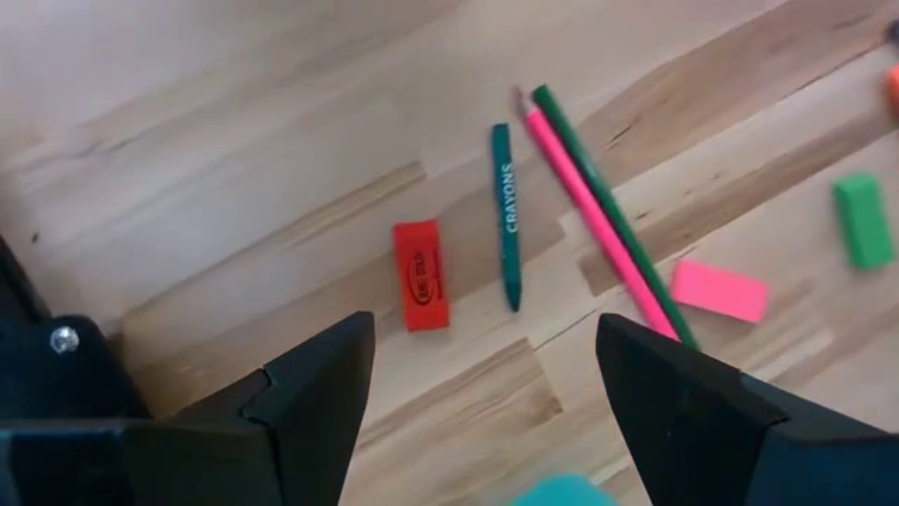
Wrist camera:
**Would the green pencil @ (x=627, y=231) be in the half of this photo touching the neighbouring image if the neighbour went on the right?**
Yes

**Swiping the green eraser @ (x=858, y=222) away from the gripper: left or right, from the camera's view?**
Right

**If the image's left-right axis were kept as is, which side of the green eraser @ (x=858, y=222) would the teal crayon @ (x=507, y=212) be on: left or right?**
Left

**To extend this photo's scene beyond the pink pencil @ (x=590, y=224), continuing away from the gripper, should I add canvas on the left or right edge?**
Right

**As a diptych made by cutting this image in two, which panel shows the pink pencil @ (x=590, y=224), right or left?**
Right

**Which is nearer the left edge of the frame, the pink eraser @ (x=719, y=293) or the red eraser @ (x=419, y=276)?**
The red eraser

